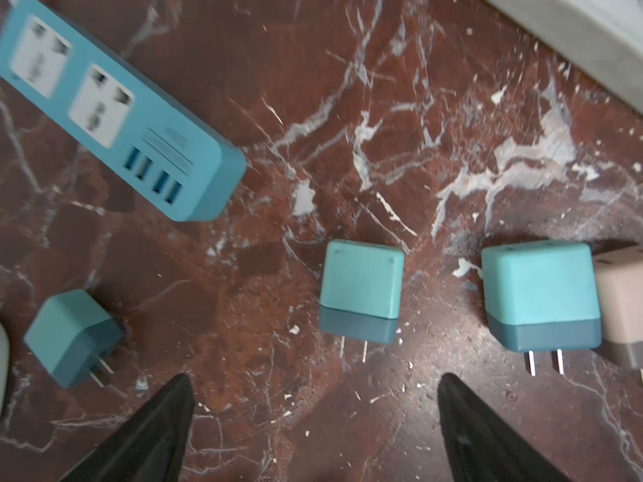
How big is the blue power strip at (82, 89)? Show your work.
True size ~ 16.4 cm
Endpoints: (3, 28), (227, 201)
Size in pixels = sqrt((227 - 3)**2 + (201 - 28)**2) = 283 px
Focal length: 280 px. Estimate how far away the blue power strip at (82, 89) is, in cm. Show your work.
Distance = focal length * true size / size in pixels = 280 * 16.4 / 283 = 16.2 cm
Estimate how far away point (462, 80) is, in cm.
15.5
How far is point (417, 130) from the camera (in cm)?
16.1
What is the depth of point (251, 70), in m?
0.176
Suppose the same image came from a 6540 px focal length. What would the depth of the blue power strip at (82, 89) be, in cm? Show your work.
Distance = focal length * true size / size in pixels = 6540 * 16.4 / 283 = 379.0 cm
